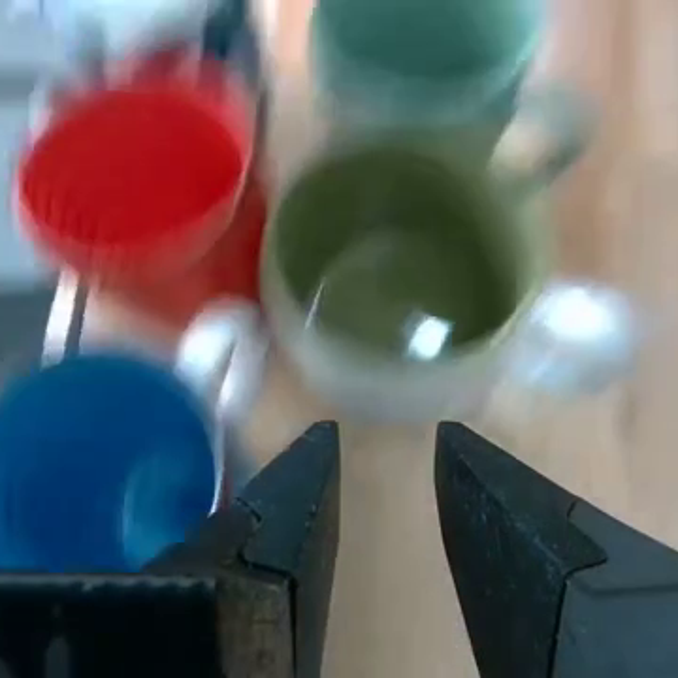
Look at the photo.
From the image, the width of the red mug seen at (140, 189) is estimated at 7.9 centimetres.
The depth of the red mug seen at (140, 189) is 23.7 centimetres.
